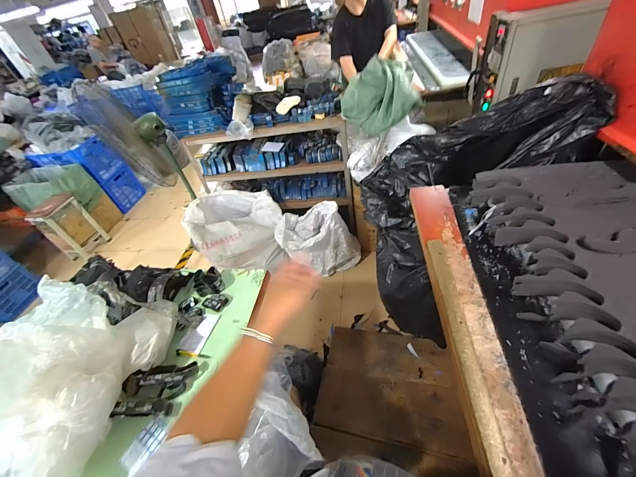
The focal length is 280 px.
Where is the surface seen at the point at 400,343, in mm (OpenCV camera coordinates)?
(441, 563, 1493)

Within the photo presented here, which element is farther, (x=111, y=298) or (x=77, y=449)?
(x=111, y=298)

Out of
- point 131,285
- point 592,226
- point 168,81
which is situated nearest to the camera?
point 592,226

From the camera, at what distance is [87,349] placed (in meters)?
0.768

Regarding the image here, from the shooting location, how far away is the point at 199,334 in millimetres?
1022

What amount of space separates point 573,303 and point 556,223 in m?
0.230

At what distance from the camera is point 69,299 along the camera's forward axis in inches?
34.40

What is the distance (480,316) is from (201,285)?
3.199ft

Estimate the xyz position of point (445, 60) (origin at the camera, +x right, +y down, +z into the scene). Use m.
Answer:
(0.877, -1.233, 1.923)

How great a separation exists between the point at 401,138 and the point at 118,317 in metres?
1.768

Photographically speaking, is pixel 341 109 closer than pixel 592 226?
No

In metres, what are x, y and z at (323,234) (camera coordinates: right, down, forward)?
(0.034, -0.027, 1.814)

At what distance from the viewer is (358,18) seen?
1.921 m

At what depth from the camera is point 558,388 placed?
0.509 m

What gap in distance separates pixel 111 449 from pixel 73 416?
192 millimetres

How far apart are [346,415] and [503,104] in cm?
141.7

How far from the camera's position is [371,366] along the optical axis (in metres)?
1.426

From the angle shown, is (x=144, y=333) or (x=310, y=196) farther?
(x=310, y=196)

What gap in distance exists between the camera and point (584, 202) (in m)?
0.696

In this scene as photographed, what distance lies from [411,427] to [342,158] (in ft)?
4.908

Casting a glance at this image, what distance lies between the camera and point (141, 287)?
1.106m

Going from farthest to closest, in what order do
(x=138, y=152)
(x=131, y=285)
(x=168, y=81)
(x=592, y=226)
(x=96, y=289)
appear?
(x=138, y=152) > (x=168, y=81) > (x=131, y=285) > (x=96, y=289) > (x=592, y=226)

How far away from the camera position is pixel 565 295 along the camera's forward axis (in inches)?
21.47
